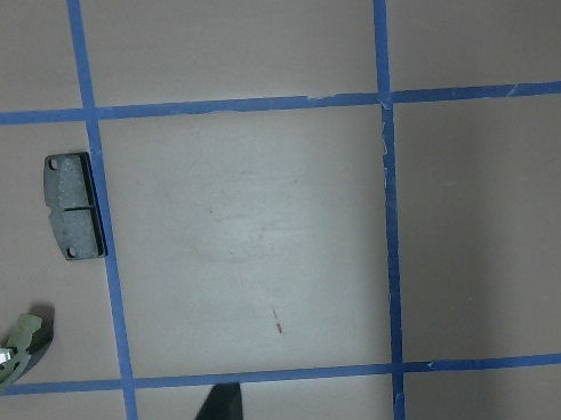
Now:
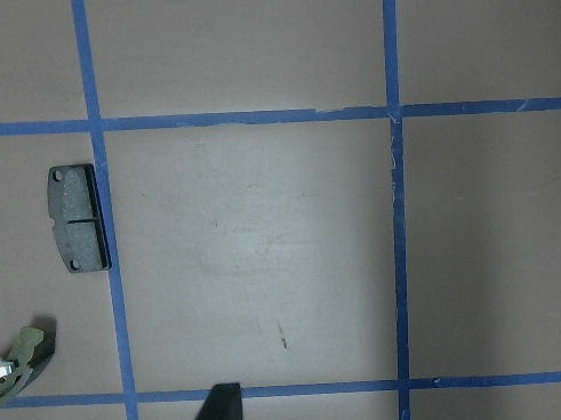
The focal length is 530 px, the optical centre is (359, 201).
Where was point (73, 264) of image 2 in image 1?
[70, 251]
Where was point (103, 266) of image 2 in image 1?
[99, 254]
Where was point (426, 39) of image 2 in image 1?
[416, 26]
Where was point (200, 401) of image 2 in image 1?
[198, 390]
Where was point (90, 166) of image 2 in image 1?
[86, 154]
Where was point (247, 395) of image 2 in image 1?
[244, 380]
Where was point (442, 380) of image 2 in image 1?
[436, 363]
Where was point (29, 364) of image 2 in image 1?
[27, 351]
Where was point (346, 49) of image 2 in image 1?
[337, 36]
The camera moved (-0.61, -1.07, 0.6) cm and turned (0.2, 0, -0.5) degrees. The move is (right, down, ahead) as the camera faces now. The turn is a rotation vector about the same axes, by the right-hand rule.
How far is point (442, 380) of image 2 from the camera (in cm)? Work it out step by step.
Same point in image 1: (436, 363)
Lens distortion: small
Corrected for the turn = (436, 363) rotated by (-0.2, 0, 0.5) degrees = (435, 366)
Shift in y = 366 − 380 = -14 px
Pixels from centre = 366 − 201 = 165 px
Depth = (focal length × move down − pixels from centre × move ahead) / shift = (530 × (-1.07) − 165 × 0.6) / (-14) = (-567.1 − 99) / (-14) = -666.1 / (-14) = 47.6 cm
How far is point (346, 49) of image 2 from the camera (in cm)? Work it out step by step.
Same point in image 1: (337, 36)
Lens distortion: small
Corrected for the turn = (337, 36) rotated by (-0.2, 0, 0.5) degrees = (338, 38)
Shift in y = 38 − 49 = -11 px
Pixels from centre = 38 − 201 = -163 px
Depth = (focal length × move down − pixels from centre × move ahead) / shift = (530 × (-1.07) − (-163) × 0.6) / (-11) = (-567.1 − (-97.8)) / (-11) = -469.3 / (-11) = 42.7 cm
